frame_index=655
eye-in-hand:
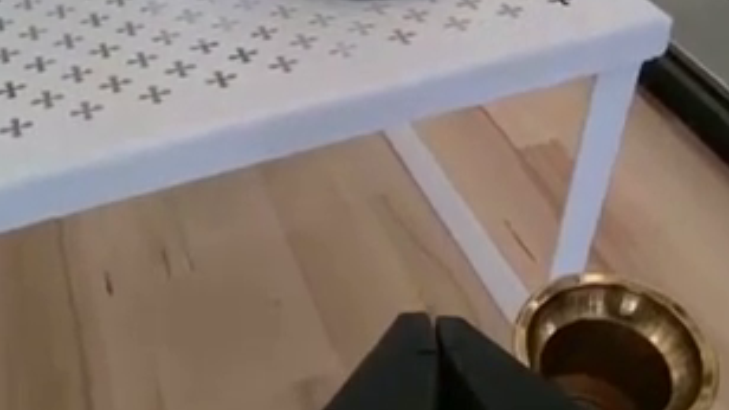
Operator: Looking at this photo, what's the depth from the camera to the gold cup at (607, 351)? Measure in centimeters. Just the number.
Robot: 13.8
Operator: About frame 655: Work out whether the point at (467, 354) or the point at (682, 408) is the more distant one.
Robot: point at (682, 408)
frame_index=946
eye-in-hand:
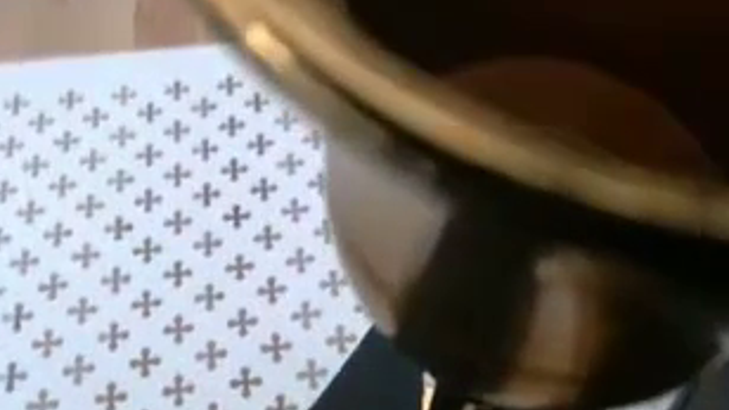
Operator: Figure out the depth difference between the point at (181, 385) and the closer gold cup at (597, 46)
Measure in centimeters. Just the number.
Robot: 9.9
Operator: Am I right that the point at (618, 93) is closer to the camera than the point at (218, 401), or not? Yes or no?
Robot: Yes
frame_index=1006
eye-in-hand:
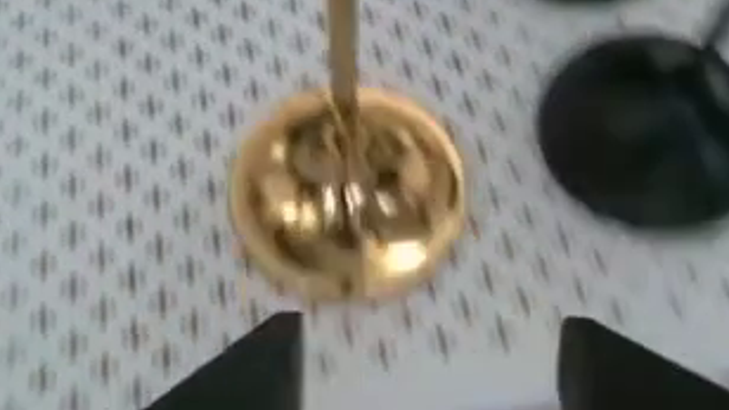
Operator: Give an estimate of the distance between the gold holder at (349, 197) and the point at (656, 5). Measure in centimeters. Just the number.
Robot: 12.7
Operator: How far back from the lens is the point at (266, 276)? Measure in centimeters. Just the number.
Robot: 20.7
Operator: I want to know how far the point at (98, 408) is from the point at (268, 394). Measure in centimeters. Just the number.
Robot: 12.7
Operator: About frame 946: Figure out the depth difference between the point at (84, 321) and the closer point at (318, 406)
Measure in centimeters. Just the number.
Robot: 11.3
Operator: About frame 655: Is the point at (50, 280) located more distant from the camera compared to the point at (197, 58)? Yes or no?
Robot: Yes
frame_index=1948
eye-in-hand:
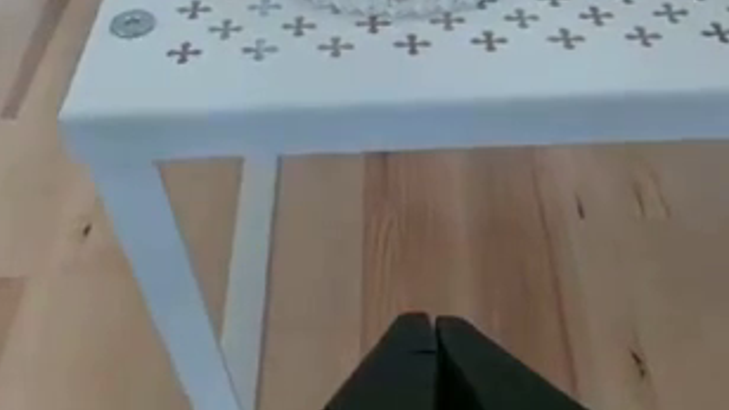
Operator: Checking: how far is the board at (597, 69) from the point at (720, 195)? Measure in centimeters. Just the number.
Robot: 21.1
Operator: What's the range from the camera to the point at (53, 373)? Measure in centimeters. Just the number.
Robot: 28.2
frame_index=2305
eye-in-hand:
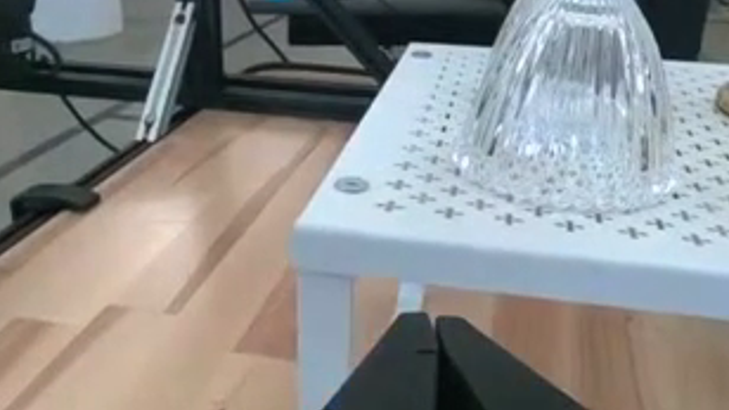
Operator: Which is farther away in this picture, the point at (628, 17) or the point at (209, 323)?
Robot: point at (209, 323)
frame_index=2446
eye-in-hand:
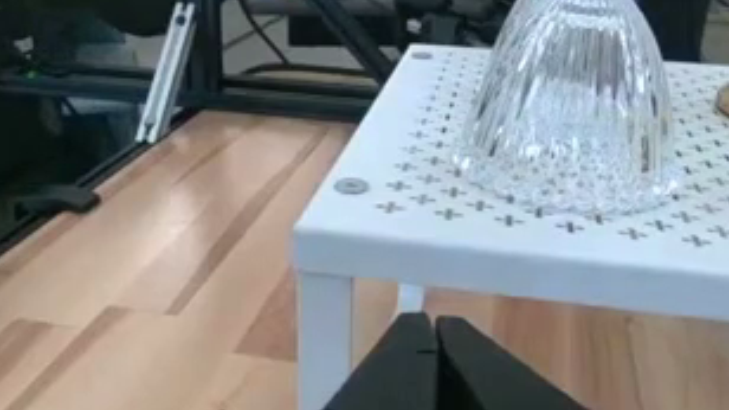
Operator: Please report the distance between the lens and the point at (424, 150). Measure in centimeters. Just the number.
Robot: 24.8
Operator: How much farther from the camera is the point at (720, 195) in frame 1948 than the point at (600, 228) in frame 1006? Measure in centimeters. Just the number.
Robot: 11.8
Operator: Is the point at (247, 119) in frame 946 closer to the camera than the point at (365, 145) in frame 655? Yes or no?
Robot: Yes
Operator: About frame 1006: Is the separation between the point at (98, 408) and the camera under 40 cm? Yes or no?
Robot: Yes
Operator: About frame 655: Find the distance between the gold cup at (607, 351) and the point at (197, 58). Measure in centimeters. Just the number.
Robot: 11.8
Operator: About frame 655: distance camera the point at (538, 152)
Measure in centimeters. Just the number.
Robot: 39.9
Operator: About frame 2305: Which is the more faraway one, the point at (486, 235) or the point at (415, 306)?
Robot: point at (415, 306)
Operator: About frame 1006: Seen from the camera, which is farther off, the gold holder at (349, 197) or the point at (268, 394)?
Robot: gold holder at (349, 197)
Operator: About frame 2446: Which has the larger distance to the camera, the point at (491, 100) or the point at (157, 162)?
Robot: point at (157, 162)
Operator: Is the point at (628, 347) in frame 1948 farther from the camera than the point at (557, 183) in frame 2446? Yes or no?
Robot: Yes
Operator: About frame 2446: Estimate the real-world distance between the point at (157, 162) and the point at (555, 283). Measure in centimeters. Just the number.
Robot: 50.8
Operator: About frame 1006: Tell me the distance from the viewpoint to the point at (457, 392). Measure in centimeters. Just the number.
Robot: 19.3
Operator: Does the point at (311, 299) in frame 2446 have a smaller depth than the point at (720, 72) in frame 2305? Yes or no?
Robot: Yes
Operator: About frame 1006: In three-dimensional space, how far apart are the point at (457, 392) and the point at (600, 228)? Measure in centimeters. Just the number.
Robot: 6.2
